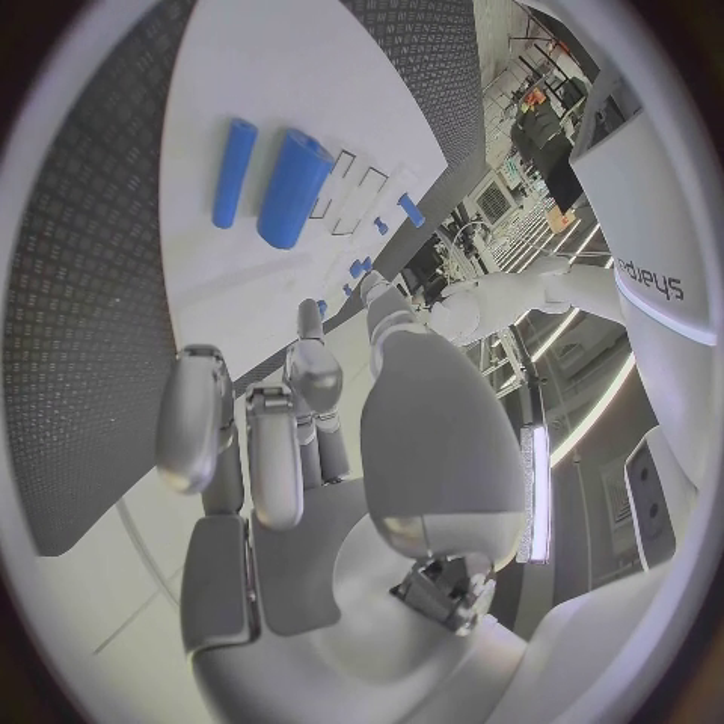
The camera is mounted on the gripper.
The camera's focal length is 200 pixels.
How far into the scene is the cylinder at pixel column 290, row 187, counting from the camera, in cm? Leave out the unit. 10.3
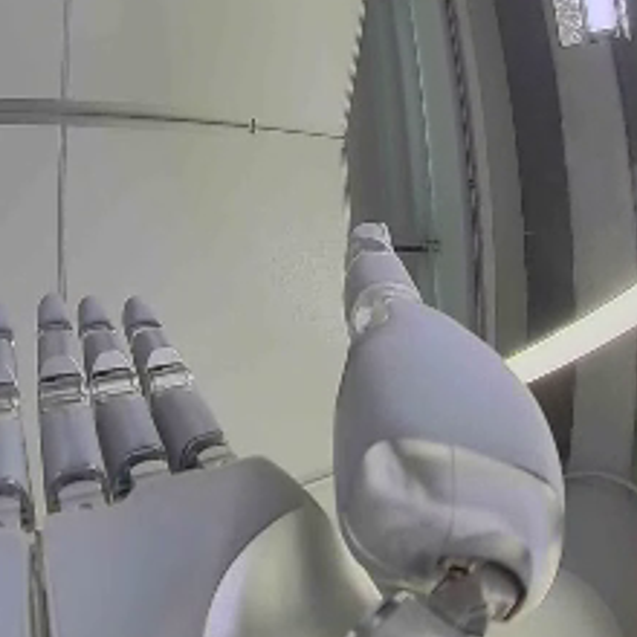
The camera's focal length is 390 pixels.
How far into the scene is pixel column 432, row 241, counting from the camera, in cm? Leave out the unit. 236.8
